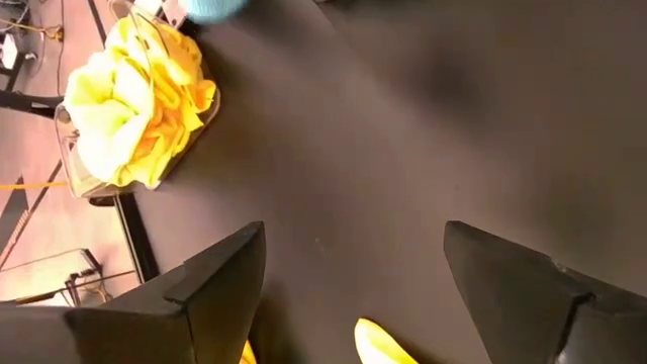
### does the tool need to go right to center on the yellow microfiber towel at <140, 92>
no

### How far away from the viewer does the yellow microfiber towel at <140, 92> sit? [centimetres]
40.2 centimeters

